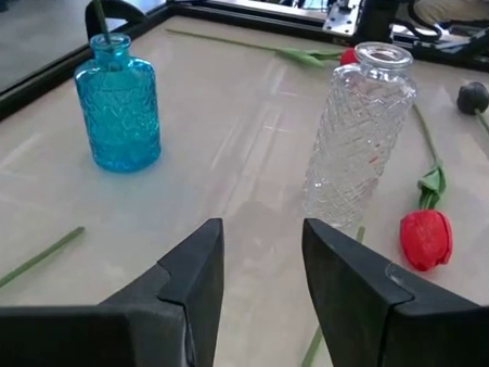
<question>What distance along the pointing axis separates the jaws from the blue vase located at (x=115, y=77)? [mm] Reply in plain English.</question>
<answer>Measured along the approach axis, the fingertips are short of the blue vase located at (x=115, y=77) by 184 millimetres.</answer>
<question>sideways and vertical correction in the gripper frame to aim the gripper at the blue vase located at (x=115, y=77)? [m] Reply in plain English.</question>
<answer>To line the gripper up with the blue vase located at (x=115, y=77) in its own frame, it should move 0.100 metres left and 0.034 metres up.</answer>
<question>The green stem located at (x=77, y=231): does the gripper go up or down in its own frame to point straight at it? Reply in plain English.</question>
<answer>To aim directly at the green stem located at (x=77, y=231), the end effector must shift, in its own frame, down.</answer>
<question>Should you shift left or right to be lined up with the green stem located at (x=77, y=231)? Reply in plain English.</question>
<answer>The green stem located at (x=77, y=231) lies to the gripper's left.</answer>
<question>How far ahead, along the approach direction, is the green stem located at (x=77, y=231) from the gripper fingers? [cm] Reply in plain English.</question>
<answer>The axial distance from the jaws to the green stem located at (x=77, y=231) is 13.4 centimetres.</answer>
